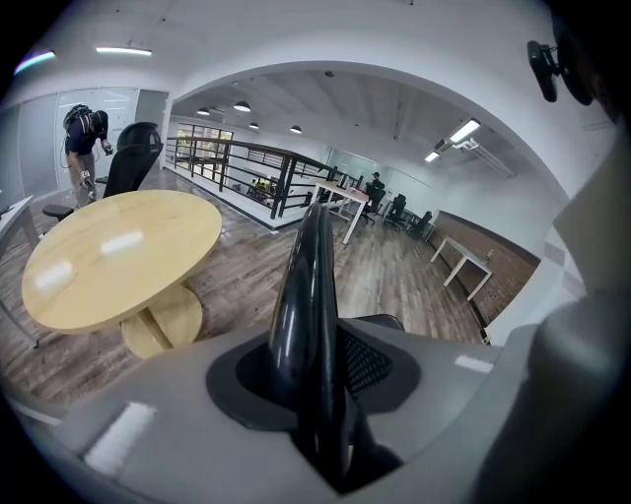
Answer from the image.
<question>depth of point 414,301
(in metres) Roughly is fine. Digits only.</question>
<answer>1.6</answer>
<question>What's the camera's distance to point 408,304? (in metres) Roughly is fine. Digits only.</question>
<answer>1.5</answer>
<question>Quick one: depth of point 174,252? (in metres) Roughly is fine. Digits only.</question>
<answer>0.2</answer>
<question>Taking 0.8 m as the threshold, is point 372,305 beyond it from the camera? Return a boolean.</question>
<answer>True</answer>
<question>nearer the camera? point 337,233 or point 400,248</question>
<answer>point 337,233</answer>
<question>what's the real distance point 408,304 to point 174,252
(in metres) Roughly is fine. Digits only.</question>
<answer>2.0</answer>
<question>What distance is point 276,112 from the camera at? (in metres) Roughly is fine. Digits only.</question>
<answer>4.4</answer>
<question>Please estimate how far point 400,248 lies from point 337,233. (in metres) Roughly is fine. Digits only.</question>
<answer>1.7</answer>
